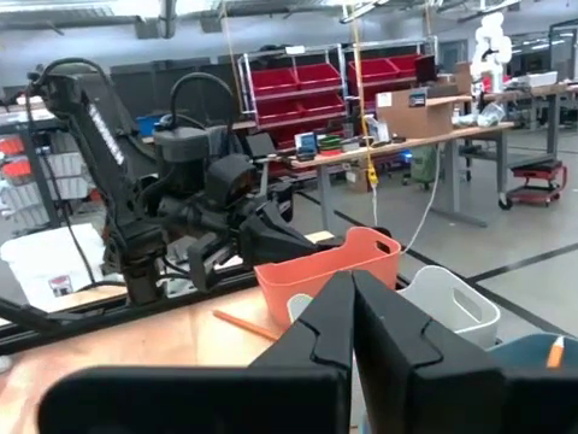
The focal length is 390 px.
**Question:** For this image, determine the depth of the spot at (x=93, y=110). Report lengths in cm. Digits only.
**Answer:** 54.8

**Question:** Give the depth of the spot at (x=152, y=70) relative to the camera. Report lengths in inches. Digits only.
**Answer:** 162.9

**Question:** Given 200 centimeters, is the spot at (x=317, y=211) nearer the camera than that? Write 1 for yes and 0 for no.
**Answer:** 0

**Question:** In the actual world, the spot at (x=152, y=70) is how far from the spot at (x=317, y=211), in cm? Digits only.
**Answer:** 228.0

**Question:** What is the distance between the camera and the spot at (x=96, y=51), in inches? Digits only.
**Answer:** 180.8

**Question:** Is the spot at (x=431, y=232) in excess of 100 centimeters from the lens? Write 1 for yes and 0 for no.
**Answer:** 1

